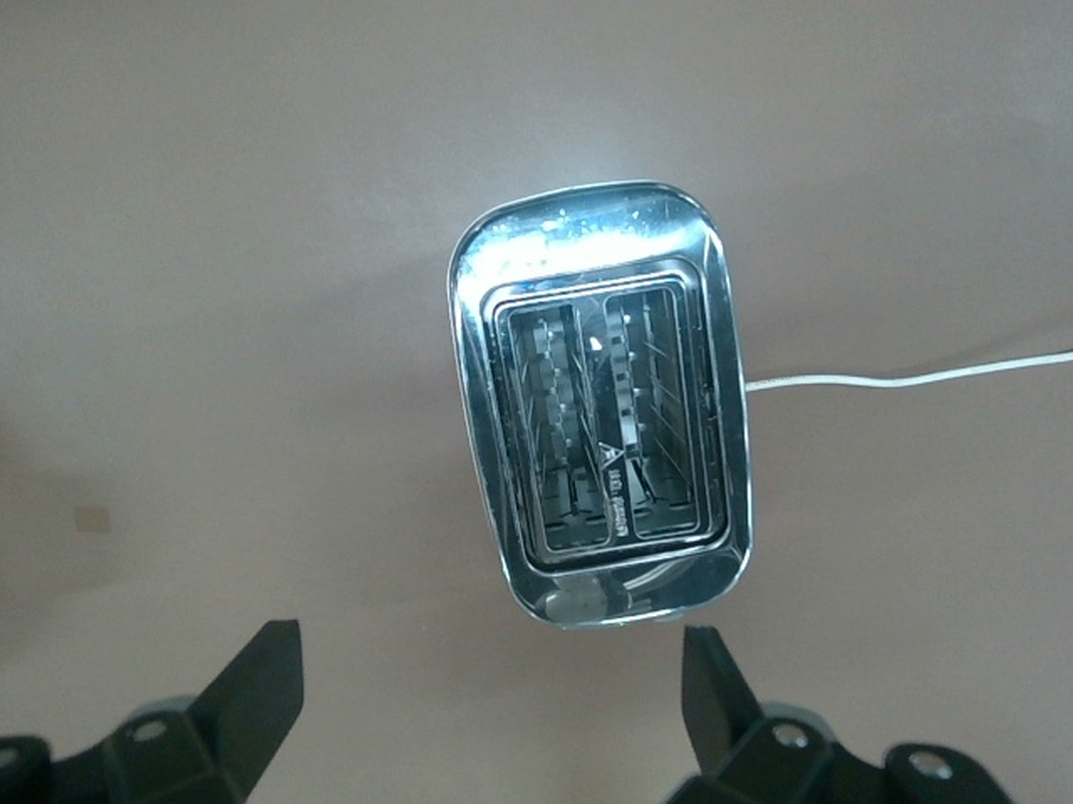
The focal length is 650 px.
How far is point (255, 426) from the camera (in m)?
0.54
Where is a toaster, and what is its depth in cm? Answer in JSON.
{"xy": [604, 444], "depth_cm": 38.7}
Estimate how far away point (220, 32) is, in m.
0.49
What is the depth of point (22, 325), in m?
0.53
